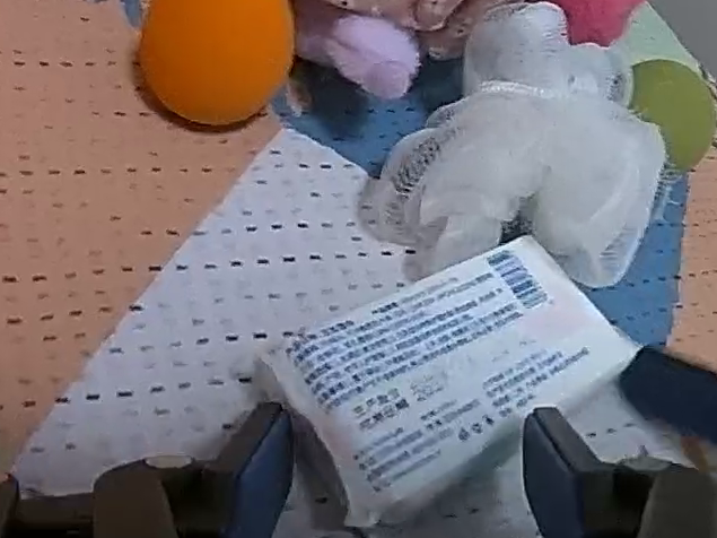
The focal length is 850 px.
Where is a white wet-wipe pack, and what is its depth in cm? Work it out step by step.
Pixel: (407, 391)
Edge pixels: (407, 287), (501, 453)
Span in the image = sqrt((501 - 407)^2 + (453 - 287)^2) = 191 px
Actual span: about 3.8 cm
Distance from the camera = focal length * actual span / span in the image = 850 * 3.8 / 191 = 16.9 cm
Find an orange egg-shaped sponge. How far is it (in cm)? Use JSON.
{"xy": [212, 54], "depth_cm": 20.0}
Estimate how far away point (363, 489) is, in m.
0.143
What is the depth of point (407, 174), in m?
0.217
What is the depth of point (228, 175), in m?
0.211
